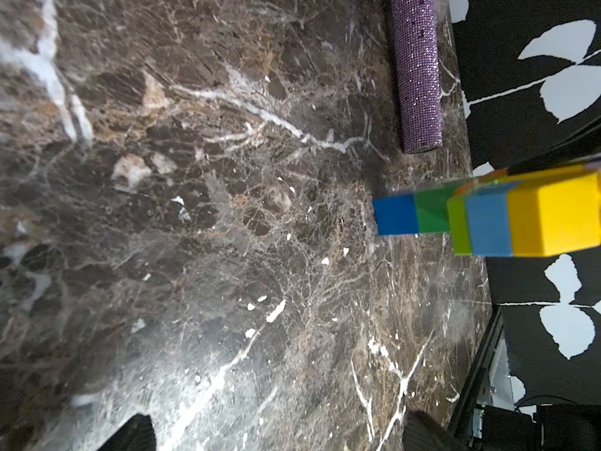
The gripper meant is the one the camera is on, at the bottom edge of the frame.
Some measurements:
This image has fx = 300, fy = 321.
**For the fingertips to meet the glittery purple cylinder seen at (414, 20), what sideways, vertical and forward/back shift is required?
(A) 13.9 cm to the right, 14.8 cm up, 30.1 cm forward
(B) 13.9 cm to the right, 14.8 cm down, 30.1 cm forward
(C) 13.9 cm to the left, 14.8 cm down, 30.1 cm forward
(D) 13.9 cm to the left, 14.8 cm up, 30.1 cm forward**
A

